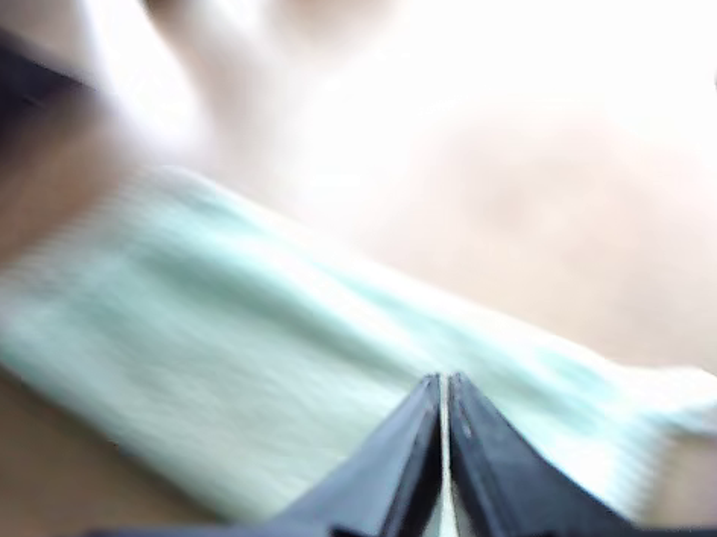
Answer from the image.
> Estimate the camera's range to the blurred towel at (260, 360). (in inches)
about 13.0 in
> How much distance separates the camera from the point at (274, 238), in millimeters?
about 388 mm
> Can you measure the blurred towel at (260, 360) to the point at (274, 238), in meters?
about 0.083 m
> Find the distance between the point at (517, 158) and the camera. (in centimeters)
about 42.3 cm
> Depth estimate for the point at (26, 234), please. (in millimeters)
about 399 mm
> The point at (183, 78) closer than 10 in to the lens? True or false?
false
